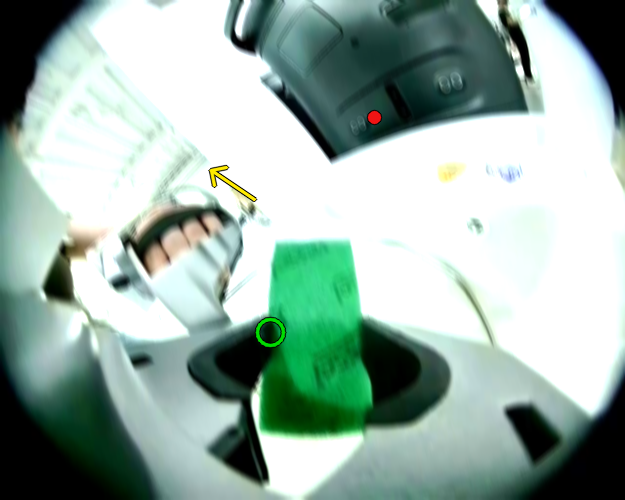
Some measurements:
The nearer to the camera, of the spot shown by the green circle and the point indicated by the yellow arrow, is the spot shown by the green circle.
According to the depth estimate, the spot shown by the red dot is 26.6 cm from the camera.
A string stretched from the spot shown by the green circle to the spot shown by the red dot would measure 43.2 cm.
